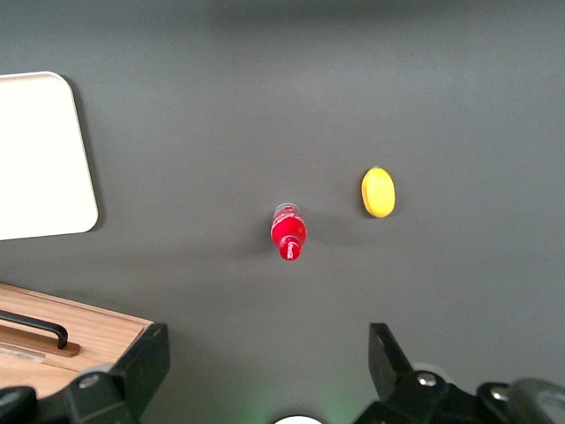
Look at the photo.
(1) depth of the surface at x=259, y=358 relative to the surface at x=210, y=38, how much more
Roughly is fine. Answer in a sentence.
Solution: Seen from the camera, the surface at x=259, y=358 lies further off than the surface at x=210, y=38 by about 12 centimetres.
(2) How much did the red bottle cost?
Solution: I can't tell the red bottle's price from a photo.
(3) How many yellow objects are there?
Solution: Just one.
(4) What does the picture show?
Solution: A grey surface with a small red item, a yellow oval object, a white flat panel and a wooden piece with a black handle, seen above black gripper parts.
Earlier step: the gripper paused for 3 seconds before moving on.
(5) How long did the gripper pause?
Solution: It paused for 3 seconds.
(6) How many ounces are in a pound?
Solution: There are 16 ounces in a pound.
